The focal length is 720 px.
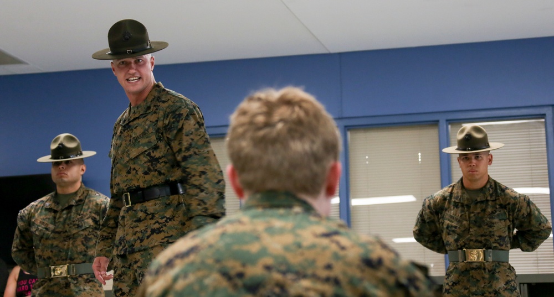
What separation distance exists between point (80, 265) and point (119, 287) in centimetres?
211

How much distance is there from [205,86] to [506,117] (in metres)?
3.08

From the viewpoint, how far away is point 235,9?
606cm

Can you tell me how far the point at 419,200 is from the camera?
283 inches

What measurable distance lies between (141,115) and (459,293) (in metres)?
2.83

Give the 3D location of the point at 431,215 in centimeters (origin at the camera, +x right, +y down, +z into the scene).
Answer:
(114, 49, 528)

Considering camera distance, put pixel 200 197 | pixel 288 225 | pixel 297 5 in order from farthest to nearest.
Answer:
pixel 297 5
pixel 200 197
pixel 288 225

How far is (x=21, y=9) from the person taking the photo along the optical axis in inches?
234

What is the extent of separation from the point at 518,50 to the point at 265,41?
97.8 inches

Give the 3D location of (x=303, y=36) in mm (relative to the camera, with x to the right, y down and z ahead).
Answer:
(256, -1072, 6863)

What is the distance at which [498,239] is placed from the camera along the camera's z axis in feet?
15.9

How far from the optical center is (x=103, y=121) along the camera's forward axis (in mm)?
7820

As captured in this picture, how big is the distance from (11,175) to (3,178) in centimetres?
16

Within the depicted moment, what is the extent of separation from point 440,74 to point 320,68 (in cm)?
121

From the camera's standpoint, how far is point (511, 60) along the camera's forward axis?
7055mm

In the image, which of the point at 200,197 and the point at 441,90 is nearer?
the point at 200,197

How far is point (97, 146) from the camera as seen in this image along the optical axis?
780 centimetres

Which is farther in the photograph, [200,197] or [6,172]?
[6,172]

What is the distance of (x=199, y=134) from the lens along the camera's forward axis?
2783 mm

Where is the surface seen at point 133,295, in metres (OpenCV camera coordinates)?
(-0.56, 0.58, 2.81)

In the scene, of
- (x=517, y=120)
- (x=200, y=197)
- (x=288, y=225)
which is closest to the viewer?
(x=288, y=225)

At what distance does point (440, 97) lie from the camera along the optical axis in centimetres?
714

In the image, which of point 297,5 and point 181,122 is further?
point 297,5
